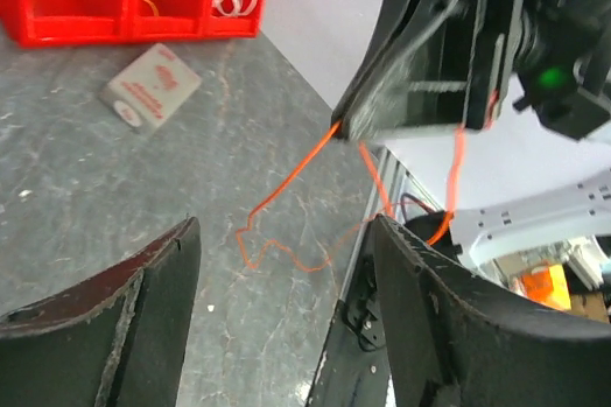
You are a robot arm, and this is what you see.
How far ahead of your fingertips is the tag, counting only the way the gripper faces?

around 31.6 cm

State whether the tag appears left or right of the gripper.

left

